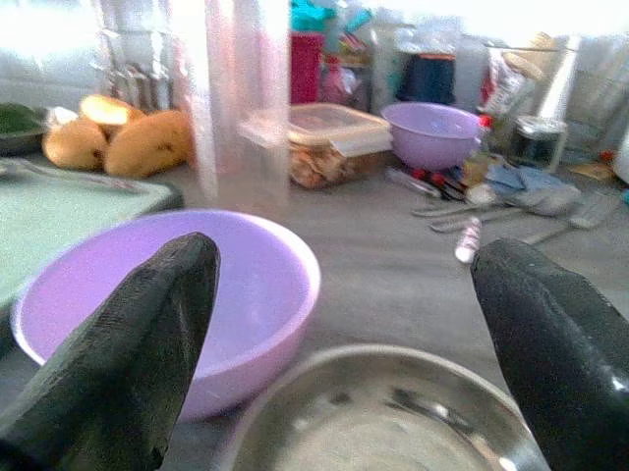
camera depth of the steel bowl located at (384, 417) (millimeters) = 185
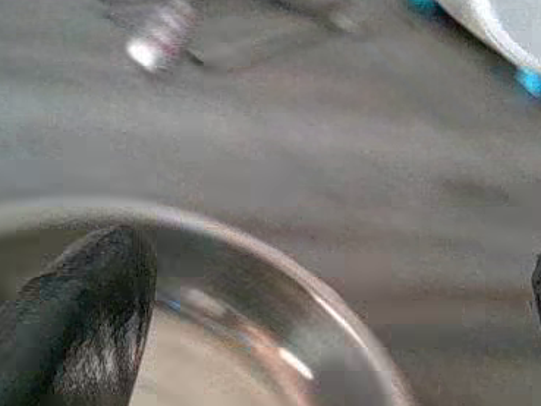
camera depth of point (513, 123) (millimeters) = 371
